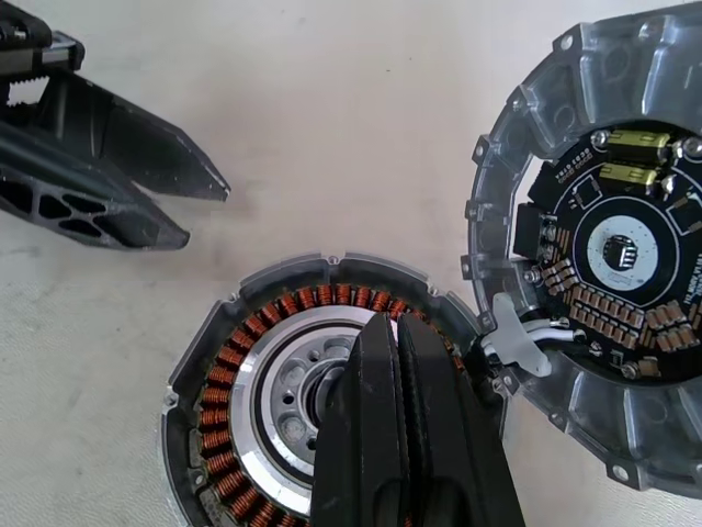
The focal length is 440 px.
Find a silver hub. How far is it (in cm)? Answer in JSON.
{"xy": [263, 373], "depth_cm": 12.3}
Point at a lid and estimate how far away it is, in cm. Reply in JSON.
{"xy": [614, 254], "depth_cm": 9.1}
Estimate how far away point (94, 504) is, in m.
0.122
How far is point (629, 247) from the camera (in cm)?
8.8
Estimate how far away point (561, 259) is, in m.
0.104
